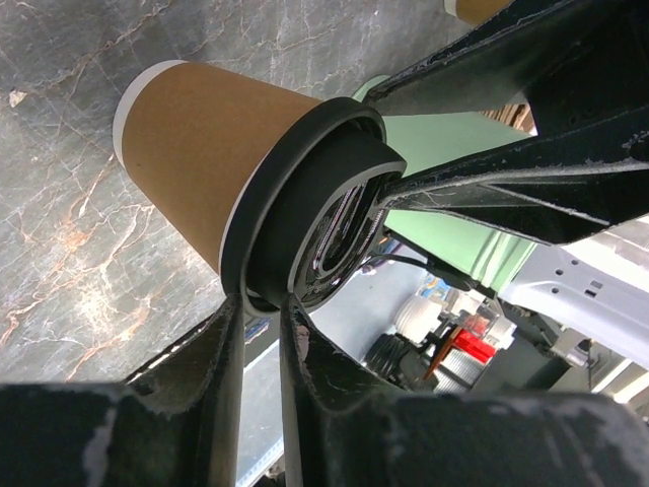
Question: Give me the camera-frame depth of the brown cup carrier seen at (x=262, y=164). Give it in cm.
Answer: 13.2 centimeters

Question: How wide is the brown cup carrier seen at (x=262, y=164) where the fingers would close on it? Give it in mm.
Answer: 72 millimeters

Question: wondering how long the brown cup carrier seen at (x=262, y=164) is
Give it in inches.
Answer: 4.3 inches

